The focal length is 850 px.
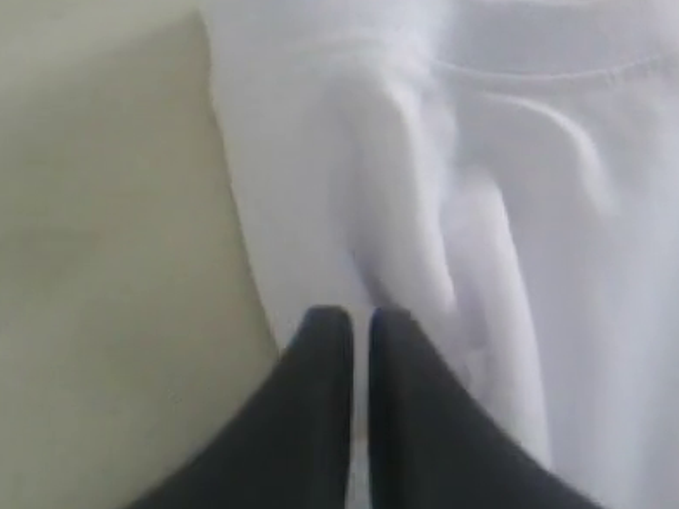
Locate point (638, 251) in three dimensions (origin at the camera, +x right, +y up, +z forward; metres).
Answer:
(0.066, 0.001, 0.186)

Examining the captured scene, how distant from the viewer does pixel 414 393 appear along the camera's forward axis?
0.316ft

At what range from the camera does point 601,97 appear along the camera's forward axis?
19.3cm

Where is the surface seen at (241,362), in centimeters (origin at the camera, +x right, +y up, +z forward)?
(-1.9, -2.1, 17.0)

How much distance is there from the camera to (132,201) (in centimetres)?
17.7

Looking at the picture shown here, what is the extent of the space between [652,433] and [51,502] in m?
0.12

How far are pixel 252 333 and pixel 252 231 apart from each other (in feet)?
0.07

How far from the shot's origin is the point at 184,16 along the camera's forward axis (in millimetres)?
192

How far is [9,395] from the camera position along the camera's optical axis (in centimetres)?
16.2

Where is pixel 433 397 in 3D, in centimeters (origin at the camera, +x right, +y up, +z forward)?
(1.0, -1.6, 9.6)

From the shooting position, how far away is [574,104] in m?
0.19

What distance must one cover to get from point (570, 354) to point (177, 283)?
81 mm

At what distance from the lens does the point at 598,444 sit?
6.73 inches

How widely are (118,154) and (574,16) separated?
0.11 m

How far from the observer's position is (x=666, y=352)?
0.18 metres

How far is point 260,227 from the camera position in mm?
175

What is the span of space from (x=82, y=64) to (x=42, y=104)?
12mm
